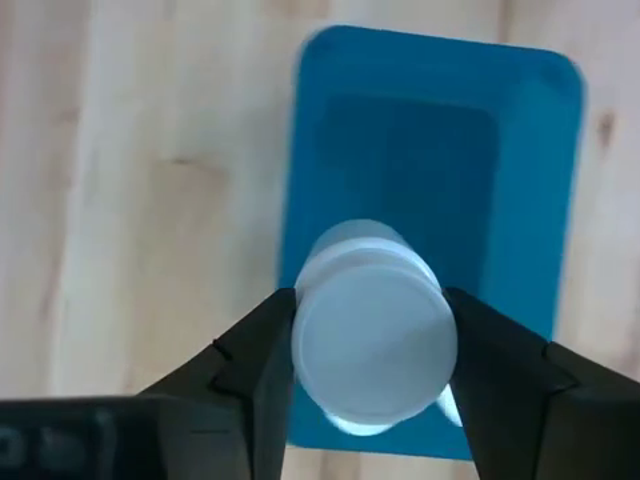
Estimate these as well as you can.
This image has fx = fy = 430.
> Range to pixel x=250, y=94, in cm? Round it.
The camera is 25 cm from pixel x=250, y=94.
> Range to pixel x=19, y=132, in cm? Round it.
The camera is 25 cm from pixel x=19, y=132.
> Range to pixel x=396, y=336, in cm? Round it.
The camera is 9 cm from pixel x=396, y=336.
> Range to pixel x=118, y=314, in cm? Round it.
The camera is 26 cm from pixel x=118, y=314.
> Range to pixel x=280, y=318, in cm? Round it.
The camera is 9 cm from pixel x=280, y=318.
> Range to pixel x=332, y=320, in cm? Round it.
The camera is 9 cm from pixel x=332, y=320.
